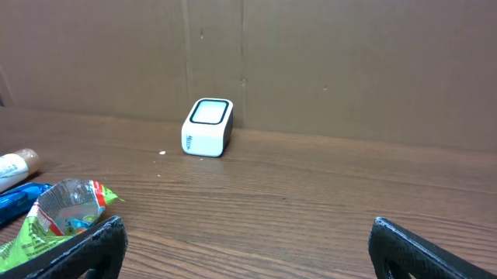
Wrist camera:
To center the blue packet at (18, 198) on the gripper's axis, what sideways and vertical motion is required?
Left 32.2 centimeters and down 15.2 centimeters
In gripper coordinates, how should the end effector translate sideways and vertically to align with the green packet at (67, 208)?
Left 22.1 centimeters and down 13.6 centimeters
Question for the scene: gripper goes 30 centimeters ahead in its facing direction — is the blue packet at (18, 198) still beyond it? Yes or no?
No
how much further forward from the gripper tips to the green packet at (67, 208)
17.0 centimeters
